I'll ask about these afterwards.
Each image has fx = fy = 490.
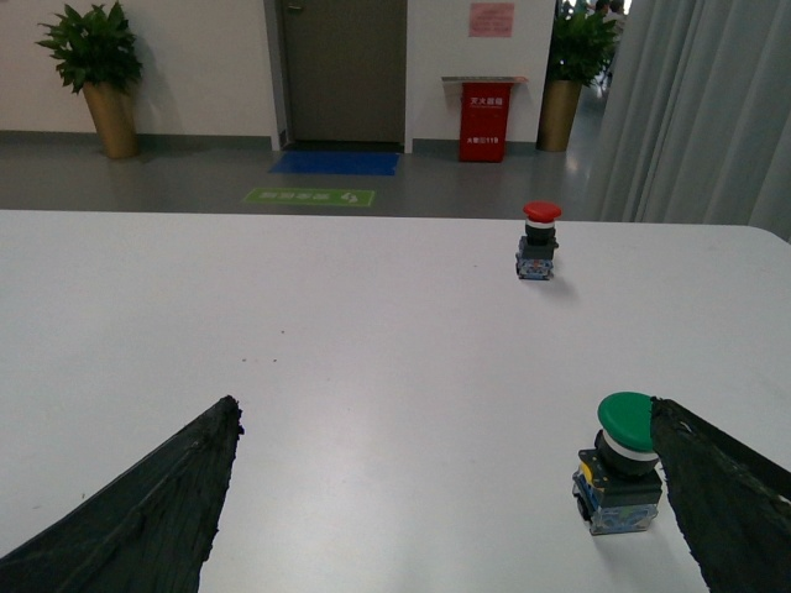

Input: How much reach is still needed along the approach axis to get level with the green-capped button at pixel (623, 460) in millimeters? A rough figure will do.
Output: 91 millimetres
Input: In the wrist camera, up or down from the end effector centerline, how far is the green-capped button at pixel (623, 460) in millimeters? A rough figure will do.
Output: down by 116 millimetres
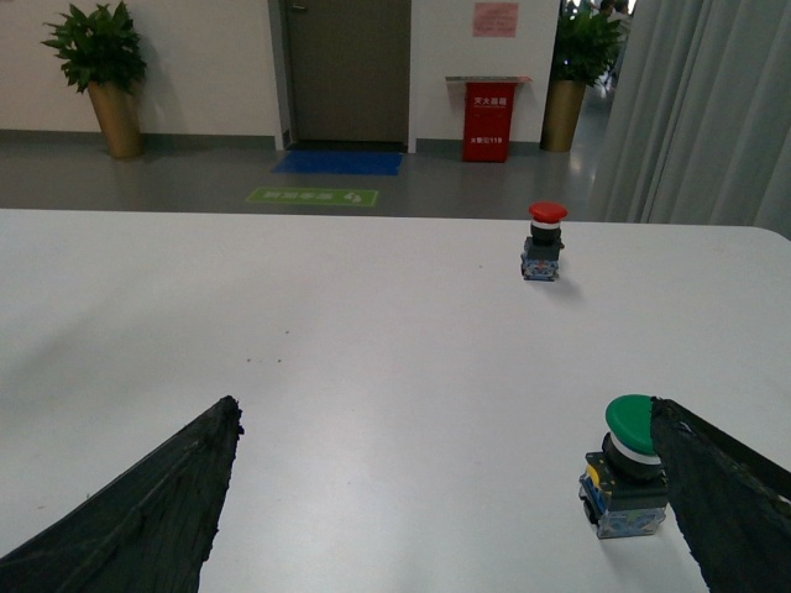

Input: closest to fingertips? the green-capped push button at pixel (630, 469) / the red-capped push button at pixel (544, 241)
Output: the green-capped push button
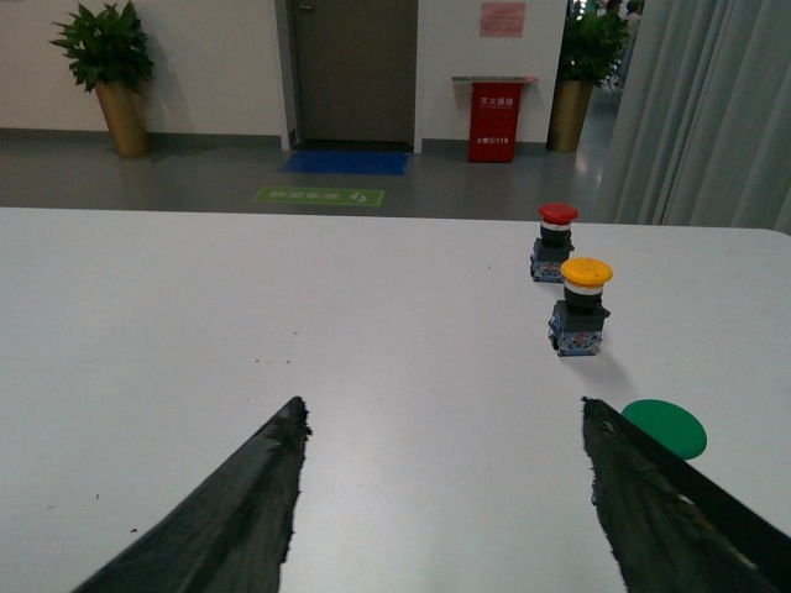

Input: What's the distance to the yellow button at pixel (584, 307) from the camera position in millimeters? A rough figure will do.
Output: 377 millimetres
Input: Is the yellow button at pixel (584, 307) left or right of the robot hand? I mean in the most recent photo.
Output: right
